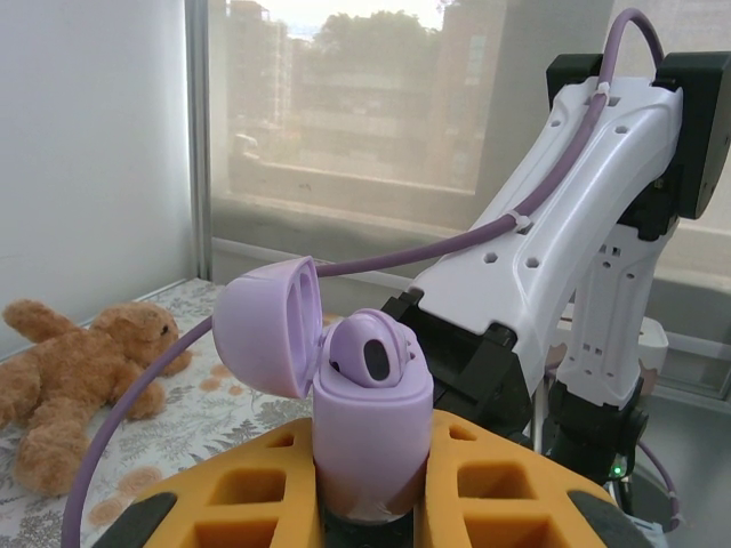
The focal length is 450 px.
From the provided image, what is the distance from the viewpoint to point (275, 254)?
101.1cm

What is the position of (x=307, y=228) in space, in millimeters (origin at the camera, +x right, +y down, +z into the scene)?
(-114, -98, 972)

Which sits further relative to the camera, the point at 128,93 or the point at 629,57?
the point at 128,93

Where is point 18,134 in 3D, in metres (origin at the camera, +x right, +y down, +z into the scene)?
(-0.494, -0.203, 0.643)

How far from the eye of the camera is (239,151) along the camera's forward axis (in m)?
0.96

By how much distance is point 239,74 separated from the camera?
0.90 meters

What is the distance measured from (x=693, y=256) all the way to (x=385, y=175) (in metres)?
0.54

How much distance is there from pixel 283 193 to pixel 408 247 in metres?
0.29

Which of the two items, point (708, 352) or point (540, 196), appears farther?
point (708, 352)

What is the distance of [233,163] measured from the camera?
981mm

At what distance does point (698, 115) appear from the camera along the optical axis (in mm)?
239

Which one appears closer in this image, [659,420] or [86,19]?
[659,420]

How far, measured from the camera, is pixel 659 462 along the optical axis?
525mm

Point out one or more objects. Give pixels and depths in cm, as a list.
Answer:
- smooth lilac plastic charging case [371, 428]: 6.7 cm
- domed lid [265, 325]: 7.0 cm

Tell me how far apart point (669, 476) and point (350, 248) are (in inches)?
25.39

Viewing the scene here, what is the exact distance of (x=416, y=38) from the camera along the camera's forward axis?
77.9cm

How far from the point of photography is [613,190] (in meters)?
0.22

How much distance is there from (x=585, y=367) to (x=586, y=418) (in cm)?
6.4
